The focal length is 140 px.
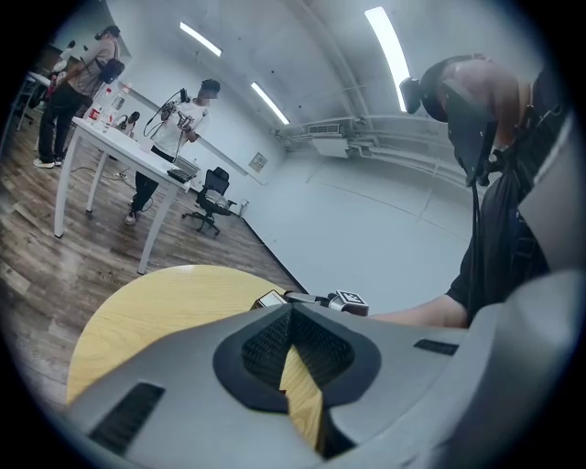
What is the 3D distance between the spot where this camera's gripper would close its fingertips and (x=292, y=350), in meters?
0.245

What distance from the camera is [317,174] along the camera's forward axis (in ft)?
11.643

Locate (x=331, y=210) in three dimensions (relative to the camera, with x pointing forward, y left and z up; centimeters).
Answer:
(290.1, -81.4, 47.3)

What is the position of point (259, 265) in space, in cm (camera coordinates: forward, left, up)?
(246.2, 63.5, -61.0)

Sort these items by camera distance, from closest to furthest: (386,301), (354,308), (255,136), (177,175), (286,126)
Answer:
(354,308)
(177,175)
(386,301)
(286,126)
(255,136)

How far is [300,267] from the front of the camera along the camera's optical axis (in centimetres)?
282.7

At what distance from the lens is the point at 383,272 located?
1.932 m

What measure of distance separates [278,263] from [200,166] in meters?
3.711

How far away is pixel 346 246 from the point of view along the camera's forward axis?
2438 mm

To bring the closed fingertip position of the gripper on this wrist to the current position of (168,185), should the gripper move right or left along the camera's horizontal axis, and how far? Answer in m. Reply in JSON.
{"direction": "left", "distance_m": 0.769}

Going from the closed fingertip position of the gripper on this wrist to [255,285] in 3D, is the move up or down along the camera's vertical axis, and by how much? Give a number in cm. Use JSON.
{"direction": "down", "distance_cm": 11.9}

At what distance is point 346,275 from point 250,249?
1977mm

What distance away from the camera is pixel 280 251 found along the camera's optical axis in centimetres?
329.0

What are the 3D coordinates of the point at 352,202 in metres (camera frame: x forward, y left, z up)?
(2.672, -1.203, 0.599)

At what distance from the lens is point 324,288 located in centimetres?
238.7

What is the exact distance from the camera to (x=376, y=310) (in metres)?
1.779

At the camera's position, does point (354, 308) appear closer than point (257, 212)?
Yes

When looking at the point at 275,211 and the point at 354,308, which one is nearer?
the point at 354,308

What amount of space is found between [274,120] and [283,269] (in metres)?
4.467

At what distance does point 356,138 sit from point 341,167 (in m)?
0.851

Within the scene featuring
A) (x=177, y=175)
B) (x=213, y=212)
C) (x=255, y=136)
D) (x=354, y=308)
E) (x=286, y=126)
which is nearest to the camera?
(x=354, y=308)

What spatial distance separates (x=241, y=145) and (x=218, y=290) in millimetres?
4877

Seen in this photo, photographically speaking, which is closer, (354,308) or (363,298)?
(354,308)

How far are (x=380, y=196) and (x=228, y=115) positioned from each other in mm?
4657

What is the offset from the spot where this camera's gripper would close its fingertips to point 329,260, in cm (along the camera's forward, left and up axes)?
(242.4, -65.2, -48.6)

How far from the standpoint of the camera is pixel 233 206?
4.662m

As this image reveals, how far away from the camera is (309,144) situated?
403.7 cm
